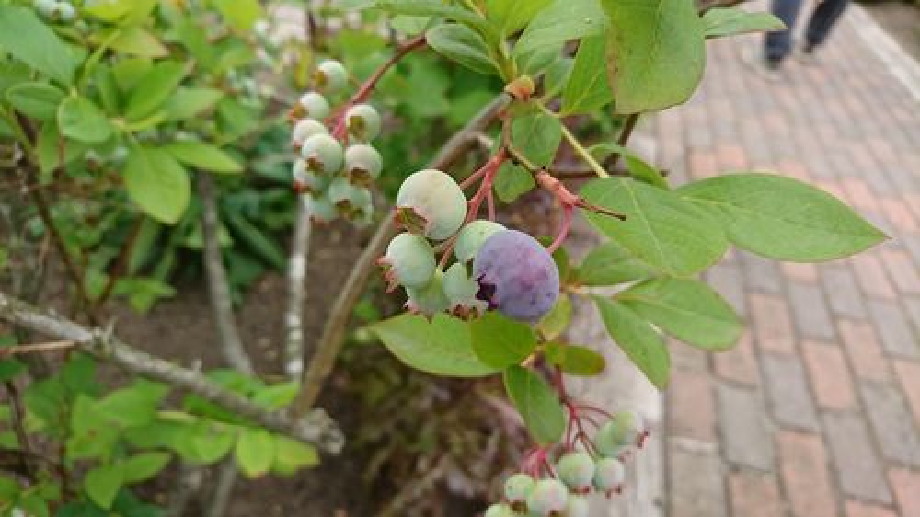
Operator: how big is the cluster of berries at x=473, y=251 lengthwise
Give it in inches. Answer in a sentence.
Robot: Tip to tip, the cluster of berries at x=473, y=251 measures about 1.1 inches.
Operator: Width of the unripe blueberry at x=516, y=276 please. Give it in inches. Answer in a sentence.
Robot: From the image, the width of the unripe blueberry at x=516, y=276 is estimated at 0.6 inches.
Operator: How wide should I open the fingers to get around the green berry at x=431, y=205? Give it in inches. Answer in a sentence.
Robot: Measured across, the green berry at x=431, y=205 comes to 0.4 inches.
